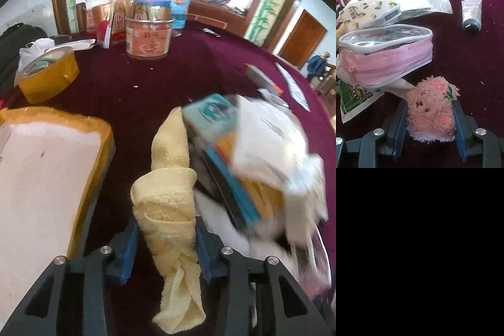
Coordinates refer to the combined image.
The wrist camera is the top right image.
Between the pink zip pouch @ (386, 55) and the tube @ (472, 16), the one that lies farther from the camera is the tube.
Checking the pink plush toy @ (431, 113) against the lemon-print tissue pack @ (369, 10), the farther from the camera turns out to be the lemon-print tissue pack.
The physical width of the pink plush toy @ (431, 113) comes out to 3.5cm.
